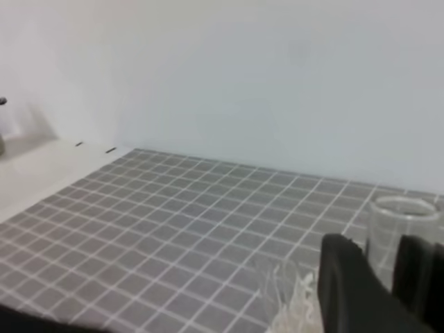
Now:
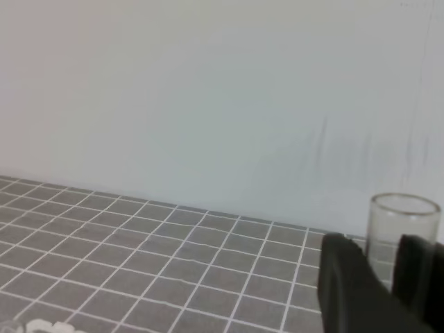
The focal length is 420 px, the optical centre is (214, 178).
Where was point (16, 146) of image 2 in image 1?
[237, 138]
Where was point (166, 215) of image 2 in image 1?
[367, 194]
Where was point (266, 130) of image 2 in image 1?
out of view
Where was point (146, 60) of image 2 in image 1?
[351, 64]
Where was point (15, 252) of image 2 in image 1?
[257, 223]
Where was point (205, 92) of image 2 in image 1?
[406, 87]
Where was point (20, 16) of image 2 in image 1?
[243, 38]
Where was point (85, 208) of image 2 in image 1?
[297, 188]
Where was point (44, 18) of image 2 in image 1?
[263, 38]
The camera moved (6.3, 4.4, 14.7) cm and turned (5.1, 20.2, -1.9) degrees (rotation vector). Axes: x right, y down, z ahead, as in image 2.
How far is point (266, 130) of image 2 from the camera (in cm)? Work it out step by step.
Same point in image 1: out of view, so can't triangulate
Estimated depth ~ 55.2 cm
